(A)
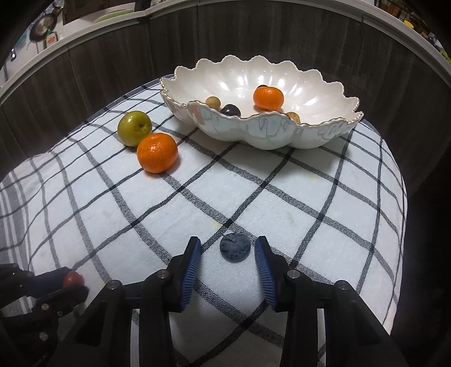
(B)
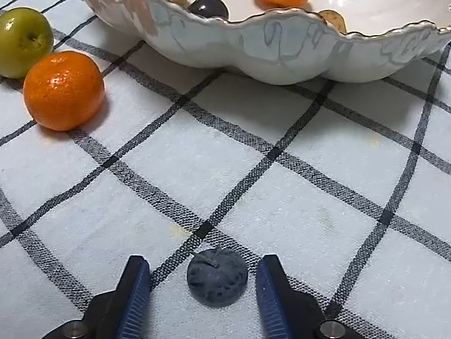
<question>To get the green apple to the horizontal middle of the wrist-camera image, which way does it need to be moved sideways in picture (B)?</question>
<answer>Right</answer>
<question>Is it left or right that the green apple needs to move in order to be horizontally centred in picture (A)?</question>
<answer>Right</answer>
